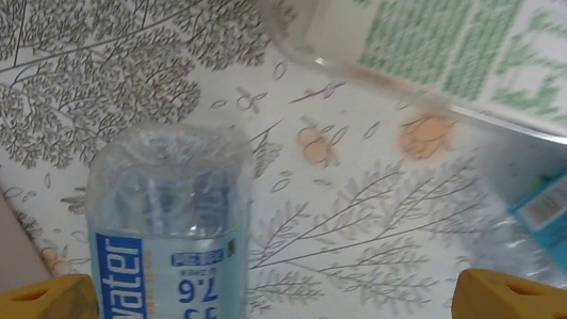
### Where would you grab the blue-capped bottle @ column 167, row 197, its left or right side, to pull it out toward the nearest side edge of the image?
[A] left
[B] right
[A]

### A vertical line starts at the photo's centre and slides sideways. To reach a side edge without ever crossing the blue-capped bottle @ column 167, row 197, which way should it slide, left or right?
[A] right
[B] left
[A]

